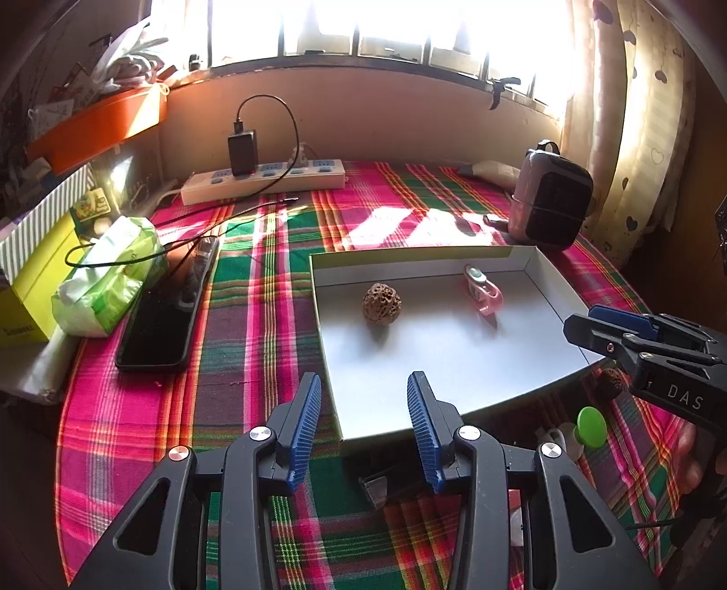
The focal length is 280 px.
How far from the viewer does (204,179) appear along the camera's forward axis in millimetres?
355

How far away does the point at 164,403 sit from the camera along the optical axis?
154mm

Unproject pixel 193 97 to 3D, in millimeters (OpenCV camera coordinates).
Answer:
(-320, -398, 338)

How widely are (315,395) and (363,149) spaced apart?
52.5 cm

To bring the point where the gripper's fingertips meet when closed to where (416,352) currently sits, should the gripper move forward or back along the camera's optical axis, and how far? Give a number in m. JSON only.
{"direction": "forward", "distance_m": 0.071}

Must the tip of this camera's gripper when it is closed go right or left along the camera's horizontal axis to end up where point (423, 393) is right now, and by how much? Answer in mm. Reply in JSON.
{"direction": "right", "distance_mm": 23}

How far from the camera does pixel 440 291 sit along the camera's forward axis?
0.247 metres

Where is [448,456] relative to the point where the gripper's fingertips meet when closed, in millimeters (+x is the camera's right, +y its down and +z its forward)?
(25, 8, -60)

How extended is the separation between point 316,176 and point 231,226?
0.146 metres

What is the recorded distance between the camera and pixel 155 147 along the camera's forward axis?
352mm

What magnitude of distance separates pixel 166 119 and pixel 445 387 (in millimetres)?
625

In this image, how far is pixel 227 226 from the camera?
0.990 feet

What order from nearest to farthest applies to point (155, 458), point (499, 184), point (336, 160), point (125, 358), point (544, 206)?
point (155, 458), point (125, 358), point (544, 206), point (336, 160), point (499, 184)

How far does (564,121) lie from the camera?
0.384 metres

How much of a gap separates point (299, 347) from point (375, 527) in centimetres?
13.2

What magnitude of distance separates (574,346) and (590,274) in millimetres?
185

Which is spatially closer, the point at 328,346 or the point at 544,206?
the point at 328,346

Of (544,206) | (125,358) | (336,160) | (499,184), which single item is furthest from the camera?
(499,184)

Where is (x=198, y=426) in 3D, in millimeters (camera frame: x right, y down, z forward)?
(-108, 77, 148)

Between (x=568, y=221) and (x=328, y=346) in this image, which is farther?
(x=568, y=221)

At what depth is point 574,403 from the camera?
0.176 meters

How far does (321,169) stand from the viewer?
371mm

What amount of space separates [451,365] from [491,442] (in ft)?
0.421

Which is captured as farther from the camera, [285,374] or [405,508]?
[285,374]

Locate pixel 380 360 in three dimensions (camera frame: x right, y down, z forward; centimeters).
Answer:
(1.2, 3.6, 19.5)

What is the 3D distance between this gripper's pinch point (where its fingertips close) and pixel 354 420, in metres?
0.048

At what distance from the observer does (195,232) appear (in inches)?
11.53
